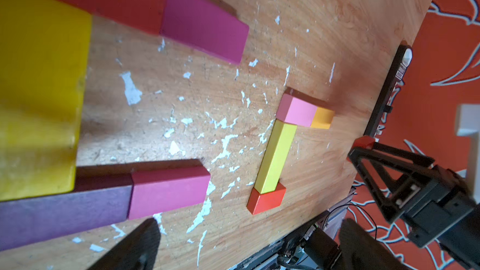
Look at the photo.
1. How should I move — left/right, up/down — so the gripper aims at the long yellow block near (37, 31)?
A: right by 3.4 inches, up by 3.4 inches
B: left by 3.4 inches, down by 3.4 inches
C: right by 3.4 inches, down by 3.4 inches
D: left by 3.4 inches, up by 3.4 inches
D
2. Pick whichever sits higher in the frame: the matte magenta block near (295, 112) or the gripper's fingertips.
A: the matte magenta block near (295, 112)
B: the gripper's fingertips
A
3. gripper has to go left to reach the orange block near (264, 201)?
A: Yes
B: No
B
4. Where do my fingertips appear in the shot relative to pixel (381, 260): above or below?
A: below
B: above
B
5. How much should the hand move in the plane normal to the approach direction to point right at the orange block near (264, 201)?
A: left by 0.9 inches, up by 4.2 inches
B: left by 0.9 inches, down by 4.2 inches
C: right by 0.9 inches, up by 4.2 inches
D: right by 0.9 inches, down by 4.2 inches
D
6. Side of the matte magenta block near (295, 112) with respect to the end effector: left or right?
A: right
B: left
A
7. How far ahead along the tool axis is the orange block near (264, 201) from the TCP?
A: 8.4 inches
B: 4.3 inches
B
